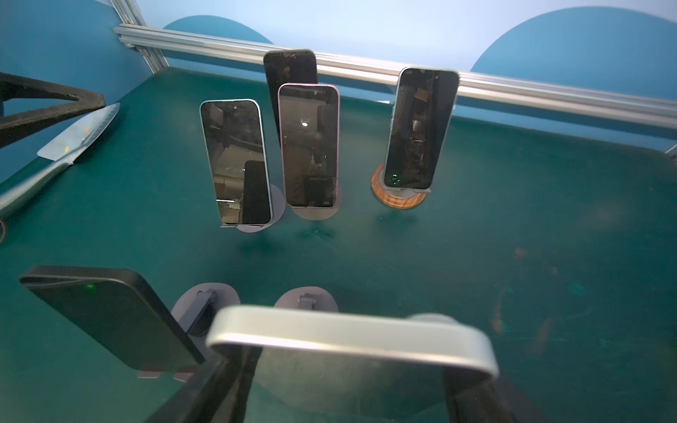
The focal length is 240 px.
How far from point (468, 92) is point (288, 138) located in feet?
1.123

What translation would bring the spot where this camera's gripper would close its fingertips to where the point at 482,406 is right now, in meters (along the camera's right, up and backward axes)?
(0.040, -0.004, 0.029)

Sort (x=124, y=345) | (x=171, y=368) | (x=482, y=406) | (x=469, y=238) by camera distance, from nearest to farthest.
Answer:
(x=482, y=406) < (x=124, y=345) < (x=171, y=368) < (x=469, y=238)

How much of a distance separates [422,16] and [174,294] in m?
0.555

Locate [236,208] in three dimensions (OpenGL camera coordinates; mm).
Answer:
(-135, -15, -310)

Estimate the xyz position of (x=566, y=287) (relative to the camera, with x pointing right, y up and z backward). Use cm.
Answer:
(29.0, -11.0, -30.4)

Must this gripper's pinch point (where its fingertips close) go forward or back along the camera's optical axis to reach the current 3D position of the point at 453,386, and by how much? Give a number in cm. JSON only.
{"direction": "back", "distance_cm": 2.5}

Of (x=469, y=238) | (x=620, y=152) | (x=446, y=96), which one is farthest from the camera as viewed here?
(x=620, y=152)

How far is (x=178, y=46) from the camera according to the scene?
54.1 centimetres

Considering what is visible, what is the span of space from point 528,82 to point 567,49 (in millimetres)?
69

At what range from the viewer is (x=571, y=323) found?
0.279 meters

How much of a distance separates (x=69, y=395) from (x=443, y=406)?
37.1cm

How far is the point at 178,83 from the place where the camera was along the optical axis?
0.585 metres

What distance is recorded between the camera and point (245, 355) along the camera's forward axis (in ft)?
0.207

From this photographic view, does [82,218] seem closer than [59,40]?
Yes

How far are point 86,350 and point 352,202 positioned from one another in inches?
14.00

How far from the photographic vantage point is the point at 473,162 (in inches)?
16.93

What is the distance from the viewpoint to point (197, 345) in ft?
0.863

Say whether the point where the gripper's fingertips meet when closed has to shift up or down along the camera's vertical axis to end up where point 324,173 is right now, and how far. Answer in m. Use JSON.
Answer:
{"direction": "up", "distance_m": 0.078}

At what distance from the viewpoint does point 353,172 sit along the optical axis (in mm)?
417

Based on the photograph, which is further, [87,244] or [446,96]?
[87,244]

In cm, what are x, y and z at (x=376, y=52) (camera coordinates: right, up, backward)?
(7.3, 27.2, -48.2)

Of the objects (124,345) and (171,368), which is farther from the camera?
(171,368)

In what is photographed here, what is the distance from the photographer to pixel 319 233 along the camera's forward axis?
348 mm

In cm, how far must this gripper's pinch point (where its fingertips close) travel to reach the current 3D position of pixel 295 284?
22.6

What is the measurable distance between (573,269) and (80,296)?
50.2 cm

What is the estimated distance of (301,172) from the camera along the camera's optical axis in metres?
0.308
